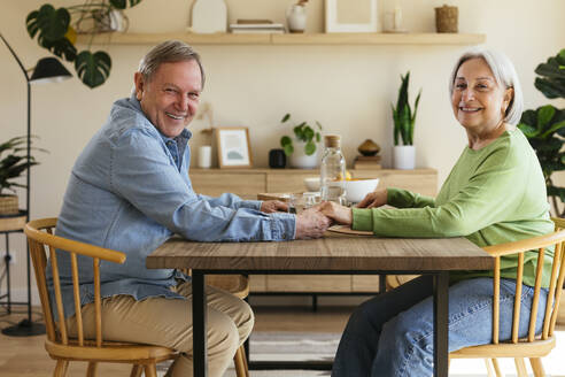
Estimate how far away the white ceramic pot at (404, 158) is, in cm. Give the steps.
Opposite edges: (404, 145), (404, 169)
True size ~ 15.5 cm
Size in the image = 169 - 145 = 24 px
Focal length ~ 670 px
Depth = focal length * true size / size in the image = 670 * 15.5 / 24 = 432.7 cm
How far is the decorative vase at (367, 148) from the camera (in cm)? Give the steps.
Opposite edges: (357, 148), (380, 148)
True size ~ 14.7 cm
Size in the image = 380 - 357 = 23 px
Depth = focal length * true size / size in the image = 670 * 14.7 / 23 = 428.2 cm
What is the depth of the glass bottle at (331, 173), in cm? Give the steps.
Opposite edges: (334, 134), (332, 201)
True size ~ 25.3 cm
Size in the image = sqrt((334 - 332)**2 + (201 - 134)**2) = 67 px
Depth = focal length * true size / size in the image = 670 * 25.3 / 67 = 253.0 cm
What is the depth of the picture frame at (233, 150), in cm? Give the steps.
Opposite edges: (232, 127), (232, 167)
True size ~ 26.4 cm
Size in the image = 167 - 127 = 40 px
Depth = focal length * true size / size in the image = 670 * 26.4 / 40 = 442.2 cm
